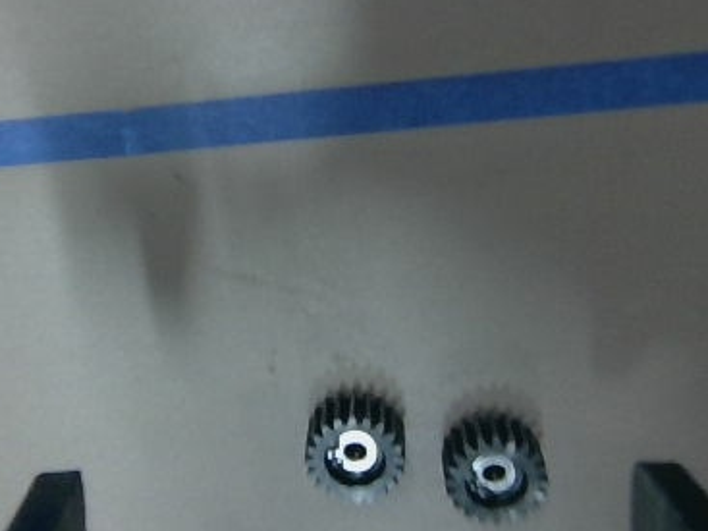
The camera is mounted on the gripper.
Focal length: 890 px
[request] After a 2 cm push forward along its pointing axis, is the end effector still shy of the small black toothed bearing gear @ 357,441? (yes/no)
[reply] yes
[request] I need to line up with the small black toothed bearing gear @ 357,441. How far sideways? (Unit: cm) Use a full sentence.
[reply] The off-center distance of the small black toothed bearing gear @ 357,441 from the gripper centerline is 0.5 cm right.
